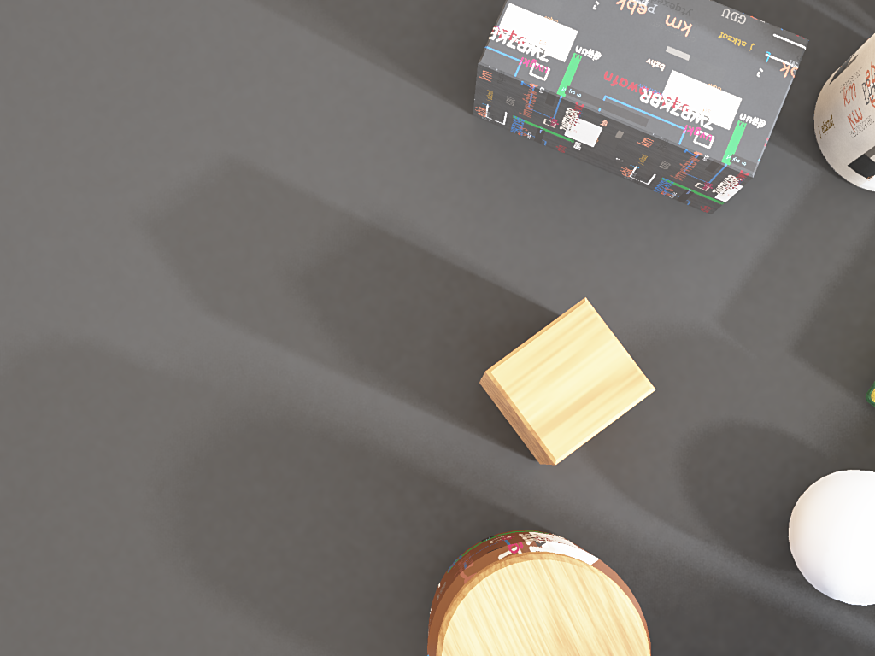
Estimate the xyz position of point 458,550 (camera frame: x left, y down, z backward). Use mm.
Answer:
(-9, 100, -531)

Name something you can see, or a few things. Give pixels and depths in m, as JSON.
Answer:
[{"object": "box", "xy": [642, 88], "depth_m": 0.477}]

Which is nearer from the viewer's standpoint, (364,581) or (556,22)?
(556,22)

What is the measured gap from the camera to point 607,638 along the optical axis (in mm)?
433

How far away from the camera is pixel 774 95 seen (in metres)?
0.48

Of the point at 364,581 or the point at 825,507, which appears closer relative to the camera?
the point at 825,507

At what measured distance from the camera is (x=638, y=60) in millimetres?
479

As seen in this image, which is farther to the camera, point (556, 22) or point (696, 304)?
point (696, 304)

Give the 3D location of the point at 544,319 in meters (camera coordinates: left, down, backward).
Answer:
(-0.049, -0.004, -0.542)

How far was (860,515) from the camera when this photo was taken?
479 mm

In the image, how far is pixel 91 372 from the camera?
540mm

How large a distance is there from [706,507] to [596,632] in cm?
12.2

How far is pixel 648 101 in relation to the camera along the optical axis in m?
0.48

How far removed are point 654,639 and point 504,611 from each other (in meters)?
0.12

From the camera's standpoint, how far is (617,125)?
481mm

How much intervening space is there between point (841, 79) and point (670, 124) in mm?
94

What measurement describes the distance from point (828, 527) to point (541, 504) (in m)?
0.12

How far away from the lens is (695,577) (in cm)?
52.9
